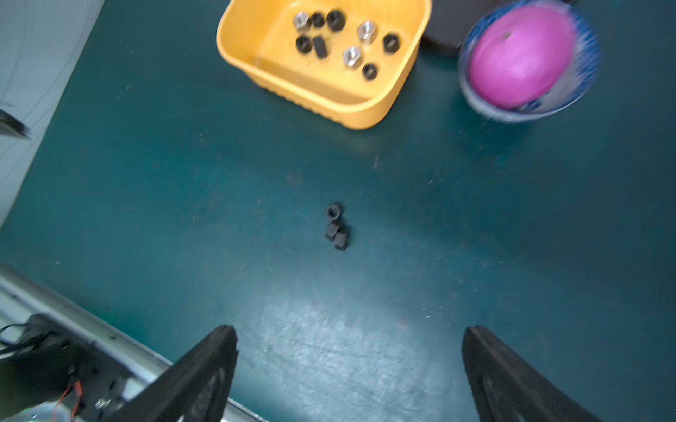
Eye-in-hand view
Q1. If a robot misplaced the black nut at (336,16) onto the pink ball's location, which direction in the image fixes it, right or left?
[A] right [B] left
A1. [B]

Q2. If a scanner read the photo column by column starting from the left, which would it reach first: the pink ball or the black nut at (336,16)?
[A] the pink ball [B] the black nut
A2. [B]

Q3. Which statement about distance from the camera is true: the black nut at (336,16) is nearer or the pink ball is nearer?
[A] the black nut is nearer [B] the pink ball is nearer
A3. [B]

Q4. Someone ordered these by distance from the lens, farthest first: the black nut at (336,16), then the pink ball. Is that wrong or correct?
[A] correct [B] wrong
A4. [A]

